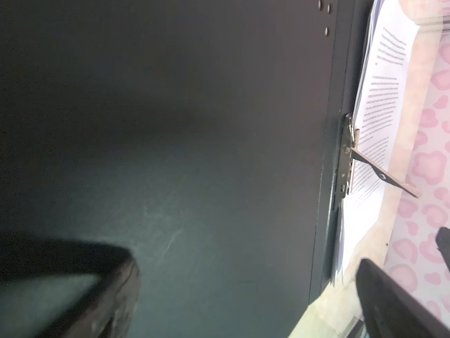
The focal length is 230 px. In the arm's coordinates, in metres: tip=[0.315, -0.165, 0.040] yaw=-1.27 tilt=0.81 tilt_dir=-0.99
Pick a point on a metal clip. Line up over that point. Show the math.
Metal clip: pixel (348, 155)
Spot straight below the gripper: (194, 233)
Offset right in the picture ≈ 0.176 m
Offset up in the picture ≈ 0.001 m
Picture right, in the arm's axes = (cos(yaw), sin(yaw)) = (cos(-1.27), sin(-1.27)) = (0.296, -0.955)
Picture up, in the arm's axes = (-sin(yaw), cos(yaw)) = (0.955, 0.296)
Move = offset right × picture right + offset up × picture up = 0.176 × (0.296, -0.955) + 0.001 × (0.955, 0.296) = (0.053, -0.168) m
Goal = tip + move = (0.315, -0.165) + (0.053, -0.168) = (0.368, -0.333) m
Distance to move = √(0.053² + (-0.168)²) = 0.176 m
Already lined up (within 0.02 m)? 0.176 ≥ 0.02, so no
